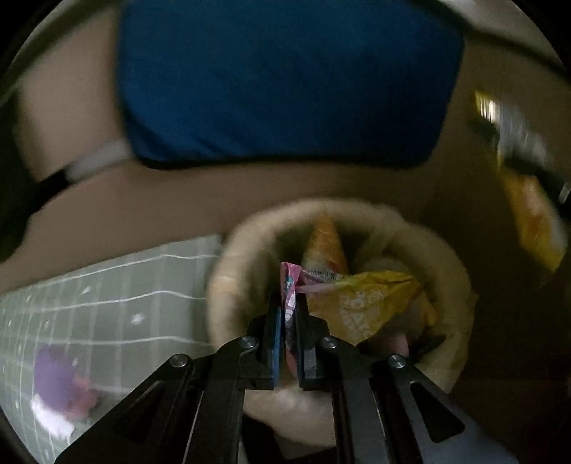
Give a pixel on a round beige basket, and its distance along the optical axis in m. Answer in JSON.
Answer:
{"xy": [446, 257], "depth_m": 0.165}

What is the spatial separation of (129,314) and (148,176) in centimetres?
13.3

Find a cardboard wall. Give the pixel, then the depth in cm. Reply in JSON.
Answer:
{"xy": [214, 200], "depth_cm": 21.0}

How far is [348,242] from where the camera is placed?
237mm

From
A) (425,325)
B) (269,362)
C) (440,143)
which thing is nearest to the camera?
(269,362)

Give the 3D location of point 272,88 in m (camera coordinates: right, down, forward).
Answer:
(-0.010, -0.119, 0.142)

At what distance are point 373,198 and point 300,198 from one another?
10.2 cm

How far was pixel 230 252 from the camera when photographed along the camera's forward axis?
17.8 centimetres

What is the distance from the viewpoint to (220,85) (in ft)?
0.421

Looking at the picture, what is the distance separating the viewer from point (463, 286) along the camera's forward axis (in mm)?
144

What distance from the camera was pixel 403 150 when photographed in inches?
8.50

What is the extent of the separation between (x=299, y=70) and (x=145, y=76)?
119 millimetres

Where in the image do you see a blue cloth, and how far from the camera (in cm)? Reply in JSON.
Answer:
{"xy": [286, 82], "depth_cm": 14.0}

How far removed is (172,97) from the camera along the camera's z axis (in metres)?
0.122

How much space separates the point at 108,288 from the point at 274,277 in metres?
0.191

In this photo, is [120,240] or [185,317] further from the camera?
[120,240]

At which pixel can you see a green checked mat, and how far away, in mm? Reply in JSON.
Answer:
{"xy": [107, 303], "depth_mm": 169}

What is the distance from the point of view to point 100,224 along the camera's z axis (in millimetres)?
180

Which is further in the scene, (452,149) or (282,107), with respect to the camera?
(452,149)

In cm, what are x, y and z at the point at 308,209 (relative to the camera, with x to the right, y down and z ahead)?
(2.4, -3.1, 22.2)

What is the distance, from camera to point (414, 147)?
0.215 metres
